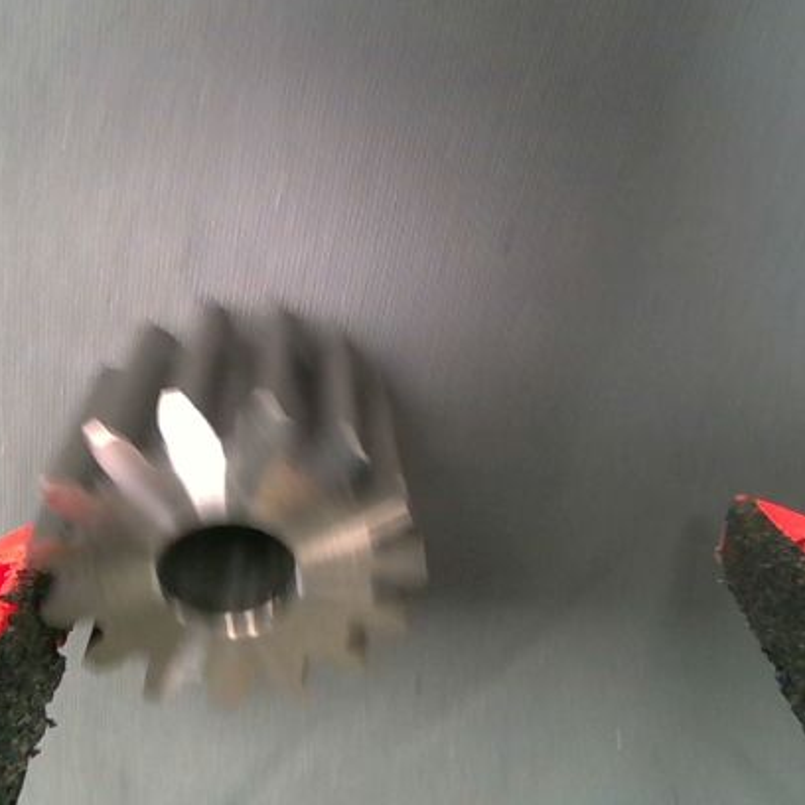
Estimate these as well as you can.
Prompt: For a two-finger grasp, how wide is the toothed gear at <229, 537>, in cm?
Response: Roughly 4.0 centimetres.

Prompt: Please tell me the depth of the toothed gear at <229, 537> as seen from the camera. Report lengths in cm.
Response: Roughly 8.6 centimetres.

